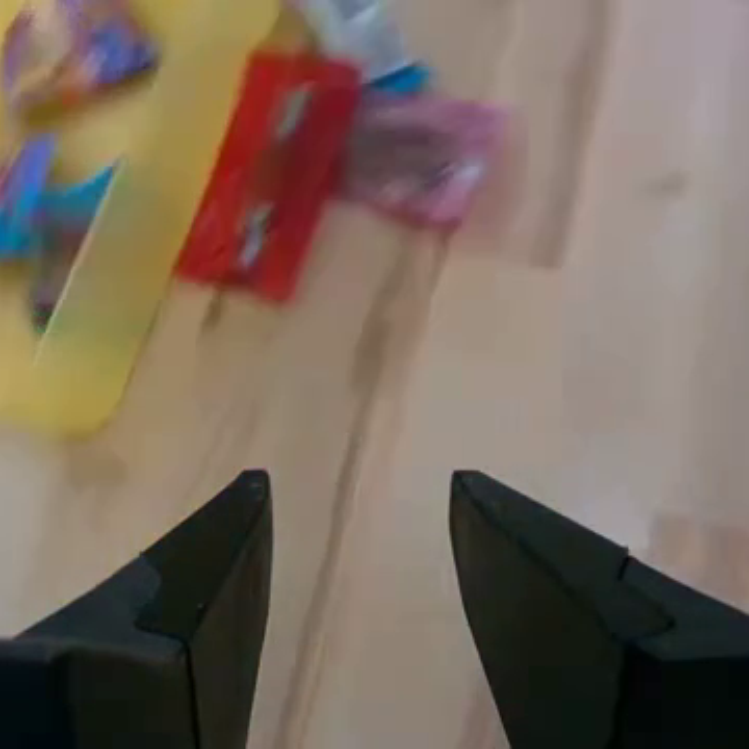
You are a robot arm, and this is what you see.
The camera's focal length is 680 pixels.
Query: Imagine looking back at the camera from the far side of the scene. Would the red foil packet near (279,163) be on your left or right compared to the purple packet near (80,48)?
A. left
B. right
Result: A
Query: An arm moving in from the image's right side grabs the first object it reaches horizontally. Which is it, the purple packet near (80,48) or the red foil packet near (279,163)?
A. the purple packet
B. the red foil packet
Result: B
